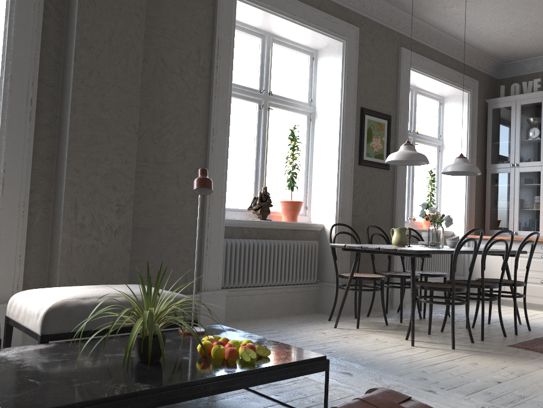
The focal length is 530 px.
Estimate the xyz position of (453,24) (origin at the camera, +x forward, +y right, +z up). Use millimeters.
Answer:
(6049, 2128, 2095)

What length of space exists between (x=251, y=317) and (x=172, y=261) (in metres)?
1.11

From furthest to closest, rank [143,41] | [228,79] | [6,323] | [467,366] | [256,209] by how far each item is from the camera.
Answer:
[256,209]
[228,79]
[143,41]
[467,366]
[6,323]

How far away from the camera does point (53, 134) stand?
354 centimetres

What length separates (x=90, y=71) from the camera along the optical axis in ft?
11.4

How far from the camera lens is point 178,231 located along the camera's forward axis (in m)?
4.13

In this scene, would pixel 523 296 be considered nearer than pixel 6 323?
No

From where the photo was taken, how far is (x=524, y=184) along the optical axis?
6.76 metres

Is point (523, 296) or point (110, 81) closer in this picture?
point (110, 81)

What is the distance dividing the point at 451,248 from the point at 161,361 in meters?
3.29

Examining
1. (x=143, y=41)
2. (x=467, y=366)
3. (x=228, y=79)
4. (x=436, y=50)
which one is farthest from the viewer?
(x=436, y=50)

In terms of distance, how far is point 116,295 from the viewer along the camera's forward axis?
2.75 metres

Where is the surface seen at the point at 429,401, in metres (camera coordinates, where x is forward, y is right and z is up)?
(2.67, 0.80, -1.01)

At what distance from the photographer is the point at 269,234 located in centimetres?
501

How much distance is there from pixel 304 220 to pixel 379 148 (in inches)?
46.0

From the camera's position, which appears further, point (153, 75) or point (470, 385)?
point (153, 75)

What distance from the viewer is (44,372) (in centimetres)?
194

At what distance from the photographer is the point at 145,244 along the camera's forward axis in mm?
3958

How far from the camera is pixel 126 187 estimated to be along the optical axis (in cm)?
365

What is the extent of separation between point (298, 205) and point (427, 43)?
2.83m

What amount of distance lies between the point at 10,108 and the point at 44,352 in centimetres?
178

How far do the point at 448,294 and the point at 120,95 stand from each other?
3.14 meters

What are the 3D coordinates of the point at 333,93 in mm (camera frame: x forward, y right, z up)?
(5409, 646, 1144)
